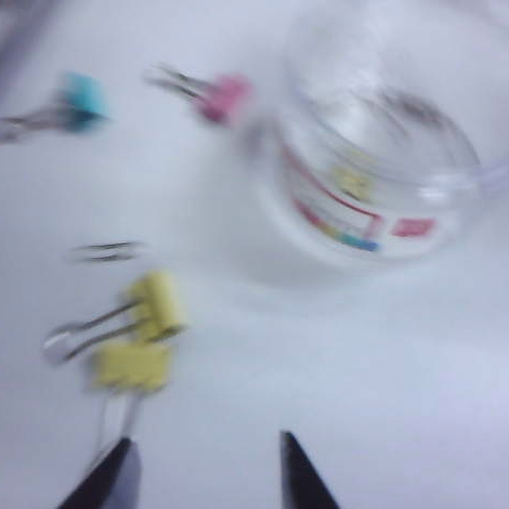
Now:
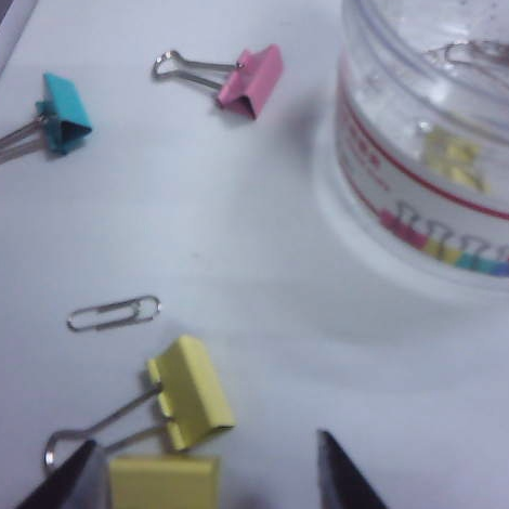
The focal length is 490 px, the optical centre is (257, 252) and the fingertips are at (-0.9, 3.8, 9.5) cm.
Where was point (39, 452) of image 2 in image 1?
[41, 341]
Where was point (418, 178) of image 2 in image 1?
[315, 181]
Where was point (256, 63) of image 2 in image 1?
[227, 85]
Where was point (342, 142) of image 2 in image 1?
[281, 153]
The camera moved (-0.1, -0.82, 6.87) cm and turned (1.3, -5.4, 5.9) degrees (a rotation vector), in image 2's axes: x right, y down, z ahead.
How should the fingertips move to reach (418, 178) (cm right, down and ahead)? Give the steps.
Match in image 1: (315, 181)
Lens distortion: small
Corrected for the turn = (315, 181) rotated by (-1.3, 5.4, -5.9) degrees = (355, 183)
Disparity in x = 355 − 418 = -63 px
Pixels from centre = 355 − 257 = 98 px
Depth = (focal length × move right − pixels from centre × move ahead) / disparity = (490 × (-0.1) − 98 × 6.87) / (-63) = (-49 − 673.26) / (-63) = -722.26 / (-63) = 11.5 cm
Right of the camera = (x − centre x) × depth / focal length = (418 − 257) × 11.5 / 490 = 3.8 cm
Down from the camera = (y − centre y) × depth / focal length = (178 − 252) × 11.5 / 490 = -1.7 cm
From the fingertips = (right, down, depth) − fingertips = (3.8, -1.7, 11.5) − (-0.9, 3.8, 9.5) = (4.7, -5.5, 2.0) cm
Between the fingers? no
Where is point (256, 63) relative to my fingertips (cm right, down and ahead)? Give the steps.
Match in image 1: (227, 85)
Lens distortion: small
Corrected for the turn = (227, 85) rotated by (-1.3, 5.4, -5.9) degrees = (257, 99)
Disparity in y = 99 − 63 = 36 px
Pixels from centre = 99 − 252 = -153 px
Depth = (focal length × move down − pixels from centre × move ahead) / disparity = (490 × (-0.82) − (-153) × 6.87) / 36 = (-401.8 − (-1051.11)) / 36 = 649.31 / 36 = 18.0 cm
Right of the camera = (x − centre x) × depth / focal length = (256 − 257) × 18.0 / 490 = 0.0 cm
Down from the camera = (y − centre y) × depth / focal length = (63 − 252) × 18.0 / 490 = -6.9 cm
From the fingertips = (right, down, depth) − fingertips = (0.0, -6.9, 18.0) − (-0.9, 3.8, 9.5) = (0.9, -10.7, 8.5) cm
Between the fingers? no
